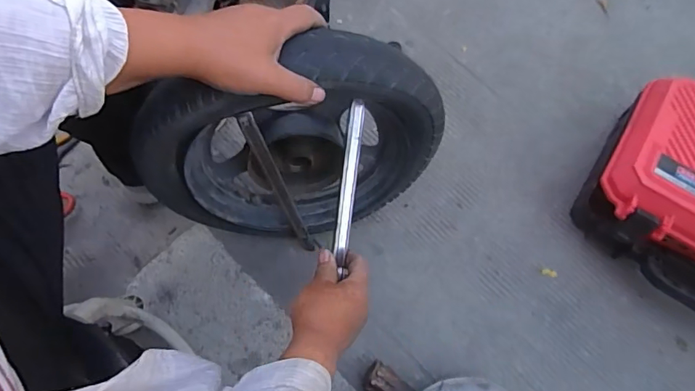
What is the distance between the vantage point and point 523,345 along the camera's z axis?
2.205 feet

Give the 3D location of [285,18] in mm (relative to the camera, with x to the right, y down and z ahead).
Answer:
(-52, -148, 393)

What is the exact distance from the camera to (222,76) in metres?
0.368

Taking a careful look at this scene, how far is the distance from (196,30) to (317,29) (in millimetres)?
114

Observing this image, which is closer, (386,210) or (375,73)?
(375,73)

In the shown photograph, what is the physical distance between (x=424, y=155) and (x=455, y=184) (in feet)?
0.555

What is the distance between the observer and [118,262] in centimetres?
71.4

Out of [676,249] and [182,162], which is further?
[676,249]

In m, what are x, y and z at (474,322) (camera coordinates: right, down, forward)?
(0.185, 0.185, 0.687)

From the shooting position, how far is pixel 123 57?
1.040 feet

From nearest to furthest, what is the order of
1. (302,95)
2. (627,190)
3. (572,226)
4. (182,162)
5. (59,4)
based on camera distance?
(59,4) < (302,95) < (182,162) < (627,190) < (572,226)

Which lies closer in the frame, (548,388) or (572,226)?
(548,388)

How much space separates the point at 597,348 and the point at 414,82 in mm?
480

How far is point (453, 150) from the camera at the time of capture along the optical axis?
75.1 cm

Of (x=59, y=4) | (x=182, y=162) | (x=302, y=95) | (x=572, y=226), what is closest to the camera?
(x=59, y=4)

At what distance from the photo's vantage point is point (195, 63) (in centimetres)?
35.9

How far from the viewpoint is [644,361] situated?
0.664m

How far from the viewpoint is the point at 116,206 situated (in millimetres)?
729

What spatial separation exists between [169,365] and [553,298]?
1.766ft

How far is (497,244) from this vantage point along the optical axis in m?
0.713

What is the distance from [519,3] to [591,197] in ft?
1.270

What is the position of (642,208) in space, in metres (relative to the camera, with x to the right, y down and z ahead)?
(0.371, 0.017, 0.592)

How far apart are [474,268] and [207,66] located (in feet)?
1.633
